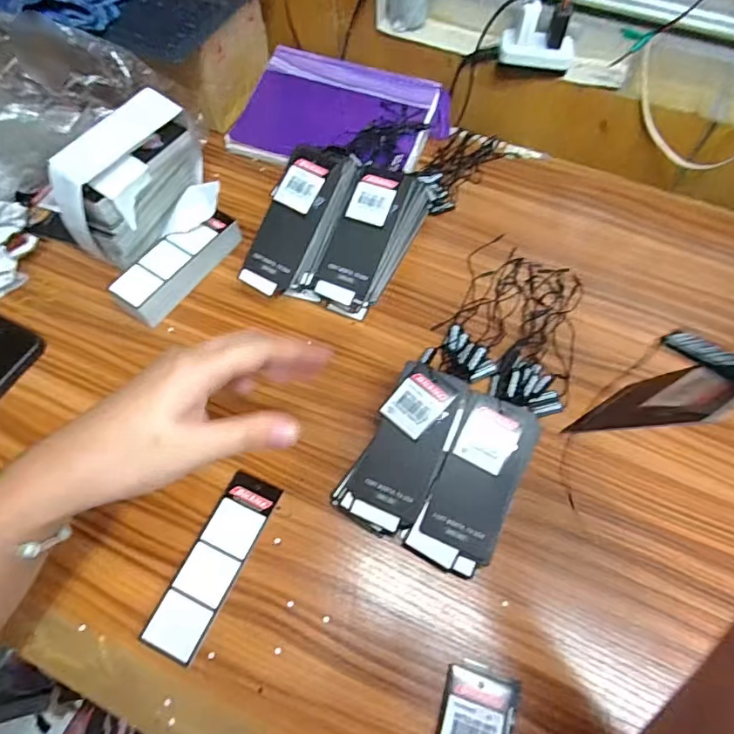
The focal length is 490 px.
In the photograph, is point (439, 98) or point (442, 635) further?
point (439, 98)

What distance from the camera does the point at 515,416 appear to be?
0.356 m

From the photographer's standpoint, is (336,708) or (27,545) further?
(336,708)

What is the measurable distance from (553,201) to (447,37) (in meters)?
0.222

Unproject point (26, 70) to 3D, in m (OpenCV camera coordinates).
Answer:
(-0.319, -0.279, 0.464)

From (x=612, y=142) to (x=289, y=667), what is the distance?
0.568 meters

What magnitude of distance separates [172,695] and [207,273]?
0.326 metres

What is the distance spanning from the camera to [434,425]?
0.358 metres

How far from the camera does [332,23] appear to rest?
0.544m

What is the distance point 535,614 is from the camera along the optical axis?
1.093 ft

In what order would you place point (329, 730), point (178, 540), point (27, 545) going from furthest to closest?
point (178, 540) → point (329, 730) → point (27, 545)

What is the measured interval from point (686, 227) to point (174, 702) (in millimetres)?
580

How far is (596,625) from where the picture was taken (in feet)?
1.077

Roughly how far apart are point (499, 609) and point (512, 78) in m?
0.505

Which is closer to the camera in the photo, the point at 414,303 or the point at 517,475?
the point at 517,475

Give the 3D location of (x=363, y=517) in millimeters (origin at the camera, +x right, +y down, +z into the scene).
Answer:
(-3, 105, 348)

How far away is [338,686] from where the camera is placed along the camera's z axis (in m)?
0.315

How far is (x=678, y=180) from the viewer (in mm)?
523

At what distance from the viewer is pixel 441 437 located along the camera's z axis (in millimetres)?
356

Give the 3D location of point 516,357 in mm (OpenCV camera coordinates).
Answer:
(127, -8, 415)

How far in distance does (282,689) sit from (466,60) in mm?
585

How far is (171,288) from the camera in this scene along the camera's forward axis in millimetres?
430

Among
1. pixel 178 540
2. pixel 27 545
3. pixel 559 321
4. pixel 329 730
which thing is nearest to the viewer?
pixel 27 545
